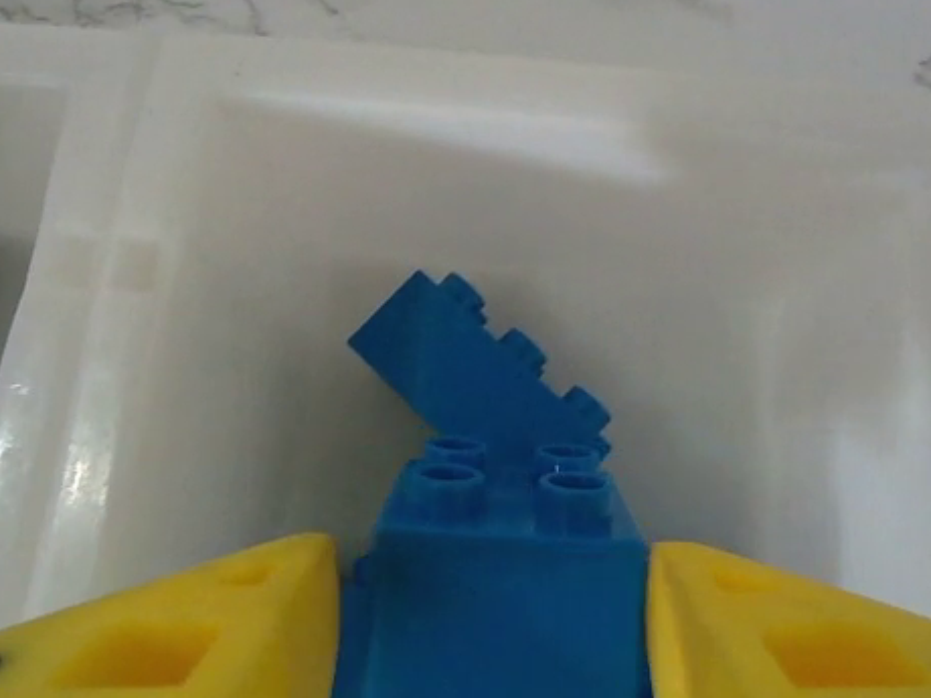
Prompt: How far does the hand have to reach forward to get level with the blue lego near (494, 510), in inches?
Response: 0.5 in forward.

